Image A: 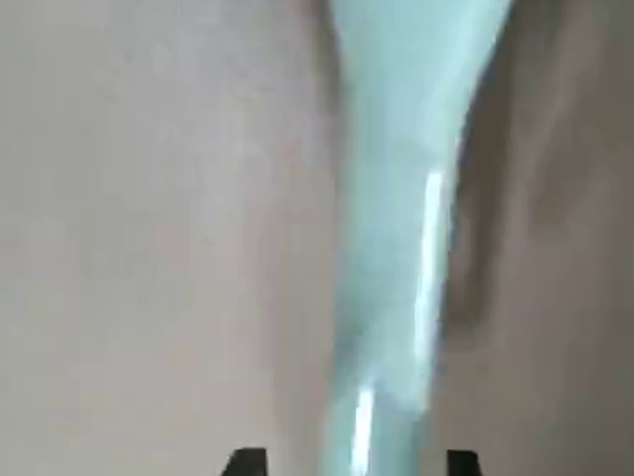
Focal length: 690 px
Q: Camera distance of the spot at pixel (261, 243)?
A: Close to 0.220 m.
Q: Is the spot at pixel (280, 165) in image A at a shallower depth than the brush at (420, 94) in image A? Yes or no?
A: No.
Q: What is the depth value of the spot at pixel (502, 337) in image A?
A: It's roughly 0.223 m from the lens.
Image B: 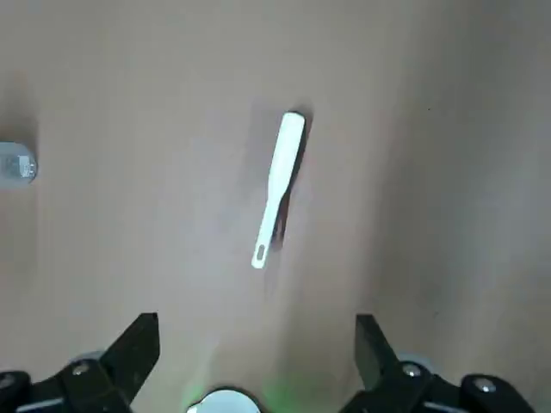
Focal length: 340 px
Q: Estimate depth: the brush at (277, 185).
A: Maybe 0.587 m.
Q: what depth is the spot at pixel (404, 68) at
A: Roughly 0.585 m.
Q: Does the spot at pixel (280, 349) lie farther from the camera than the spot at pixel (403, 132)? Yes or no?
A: Yes.
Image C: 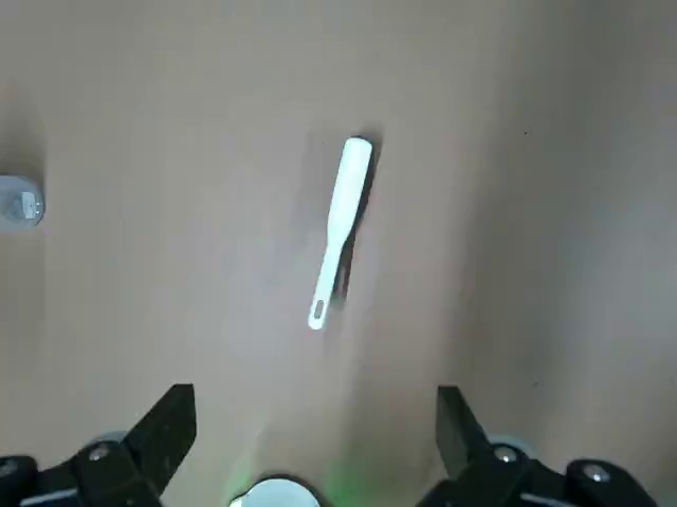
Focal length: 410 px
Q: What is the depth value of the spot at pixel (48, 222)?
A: The depth is 0.681 m.
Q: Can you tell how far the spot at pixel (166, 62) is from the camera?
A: It's roughly 0.620 m from the lens.
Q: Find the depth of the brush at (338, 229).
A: Depth: 0.587 m.
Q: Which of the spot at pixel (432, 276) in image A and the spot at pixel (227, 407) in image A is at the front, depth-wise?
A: Going with the spot at pixel (432, 276) in image A.
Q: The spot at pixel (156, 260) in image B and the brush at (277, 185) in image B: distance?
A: About 0.308 m, straight-line.
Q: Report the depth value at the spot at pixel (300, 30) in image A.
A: 0.181 m, roughly.
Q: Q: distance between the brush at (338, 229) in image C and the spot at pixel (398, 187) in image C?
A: 0.117 m
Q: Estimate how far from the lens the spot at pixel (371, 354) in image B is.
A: I'd say 0.113 m.
